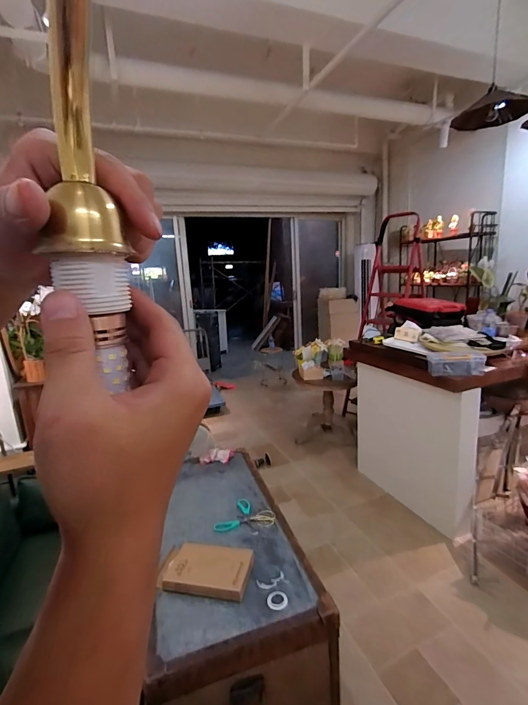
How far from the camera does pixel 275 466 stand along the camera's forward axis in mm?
2630

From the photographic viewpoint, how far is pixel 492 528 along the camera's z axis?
1636 millimetres

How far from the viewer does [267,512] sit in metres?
1.339

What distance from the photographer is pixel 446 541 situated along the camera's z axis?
172.6 cm

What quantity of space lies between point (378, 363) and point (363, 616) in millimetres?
1204

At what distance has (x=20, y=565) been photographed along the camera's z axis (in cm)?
129.5

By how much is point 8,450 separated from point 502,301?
299.9 cm

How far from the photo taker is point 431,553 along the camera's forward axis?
5.481ft

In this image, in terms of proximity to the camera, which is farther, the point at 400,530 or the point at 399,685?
the point at 400,530

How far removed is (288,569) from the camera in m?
1.073

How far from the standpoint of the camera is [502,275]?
2.363 meters

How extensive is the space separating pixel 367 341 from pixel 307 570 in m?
1.464

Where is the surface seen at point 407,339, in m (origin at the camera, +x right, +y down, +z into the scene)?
(0.820, -0.073, 2.022)

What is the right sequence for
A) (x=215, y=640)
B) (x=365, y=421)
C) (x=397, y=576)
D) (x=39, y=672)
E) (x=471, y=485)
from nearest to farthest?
(x=39, y=672), (x=215, y=640), (x=397, y=576), (x=471, y=485), (x=365, y=421)

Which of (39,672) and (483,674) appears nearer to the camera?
(39,672)

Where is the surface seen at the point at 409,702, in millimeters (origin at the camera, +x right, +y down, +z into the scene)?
(459, 1107, 1124)

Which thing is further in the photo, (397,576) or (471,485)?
(471,485)

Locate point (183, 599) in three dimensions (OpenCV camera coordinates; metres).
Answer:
(-0.225, 0.692, 0.996)

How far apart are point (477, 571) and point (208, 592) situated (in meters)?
1.267

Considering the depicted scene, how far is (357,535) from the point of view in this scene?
6.017 feet

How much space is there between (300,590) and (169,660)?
1.209 feet

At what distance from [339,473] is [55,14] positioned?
2.496 m

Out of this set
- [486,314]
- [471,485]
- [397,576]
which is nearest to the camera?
[397,576]
